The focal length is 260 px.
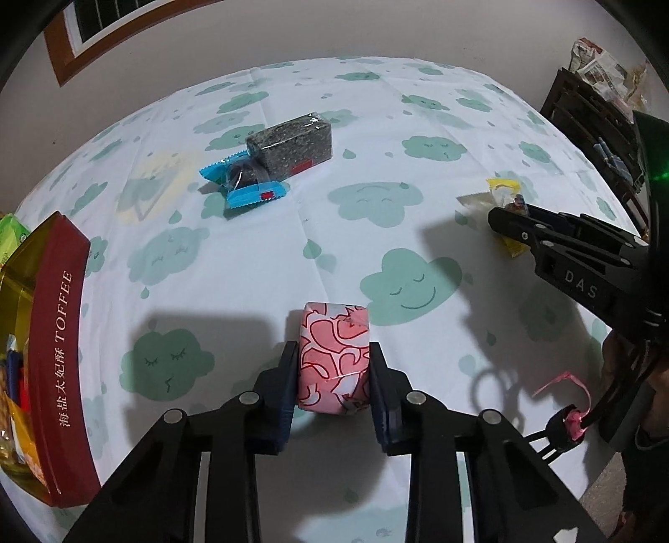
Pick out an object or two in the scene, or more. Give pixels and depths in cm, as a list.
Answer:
- pink wrapped snack [333,359]: 10.4 cm

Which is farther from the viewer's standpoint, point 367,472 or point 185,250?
point 185,250

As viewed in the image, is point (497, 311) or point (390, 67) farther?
point (390, 67)

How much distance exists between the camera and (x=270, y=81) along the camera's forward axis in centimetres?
28.8

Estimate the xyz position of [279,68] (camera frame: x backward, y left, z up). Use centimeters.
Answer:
(-32.4, 9.5, 37.4)

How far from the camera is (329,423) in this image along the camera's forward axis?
0.113 meters

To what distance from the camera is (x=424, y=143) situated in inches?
8.39

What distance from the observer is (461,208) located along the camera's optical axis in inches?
6.93

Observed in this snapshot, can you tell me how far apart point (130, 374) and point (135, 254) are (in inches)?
3.61

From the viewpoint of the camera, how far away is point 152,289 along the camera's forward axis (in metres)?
0.143

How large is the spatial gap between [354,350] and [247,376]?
0.194ft

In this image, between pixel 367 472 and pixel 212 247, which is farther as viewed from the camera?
pixel 212 247

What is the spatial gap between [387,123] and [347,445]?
0.911 feet

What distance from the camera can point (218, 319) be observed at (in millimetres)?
136

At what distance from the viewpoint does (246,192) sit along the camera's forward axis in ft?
0.517

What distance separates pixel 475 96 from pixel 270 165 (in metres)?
0.399

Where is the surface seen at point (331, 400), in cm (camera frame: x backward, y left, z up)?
(-9.9, 0.1, -4.8)

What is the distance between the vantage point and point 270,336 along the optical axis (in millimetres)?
132
